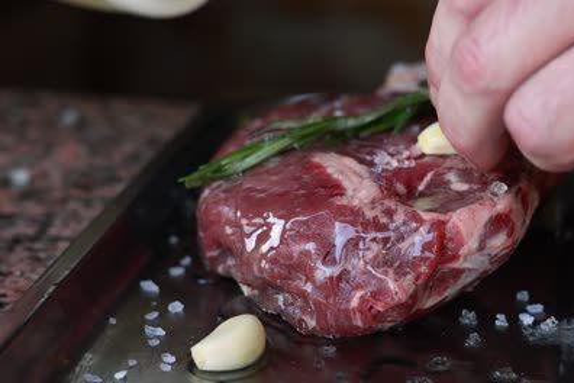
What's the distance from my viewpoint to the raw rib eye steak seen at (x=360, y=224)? Somewhere near 54.8 cm.
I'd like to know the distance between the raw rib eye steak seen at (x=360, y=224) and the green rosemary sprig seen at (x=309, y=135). The distance is about 7.5 cm.
